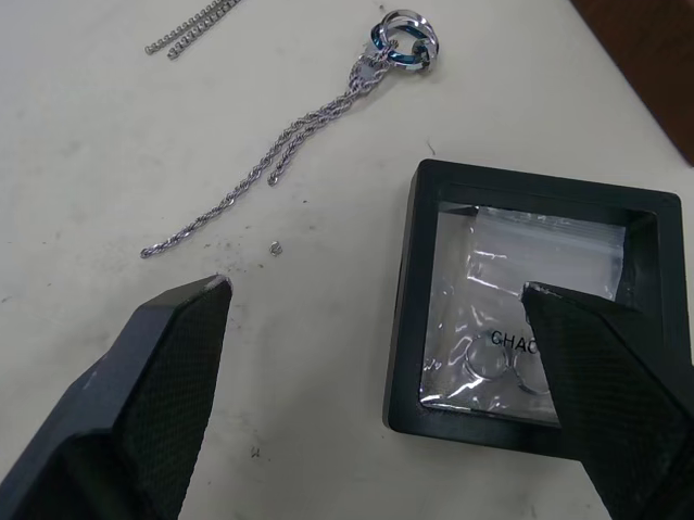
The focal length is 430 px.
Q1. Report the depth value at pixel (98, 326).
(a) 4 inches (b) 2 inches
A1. a

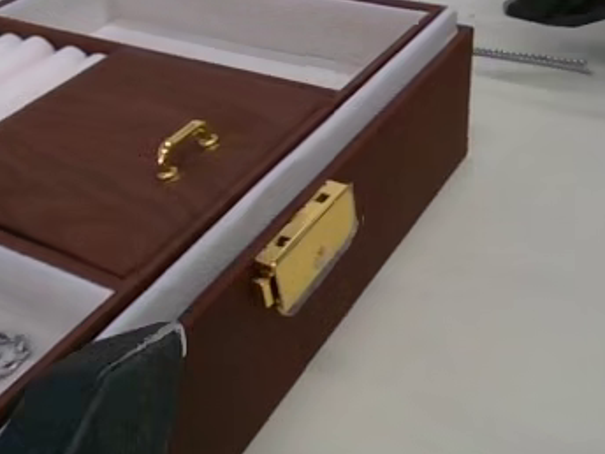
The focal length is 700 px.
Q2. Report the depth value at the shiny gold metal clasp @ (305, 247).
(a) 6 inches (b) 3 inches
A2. a

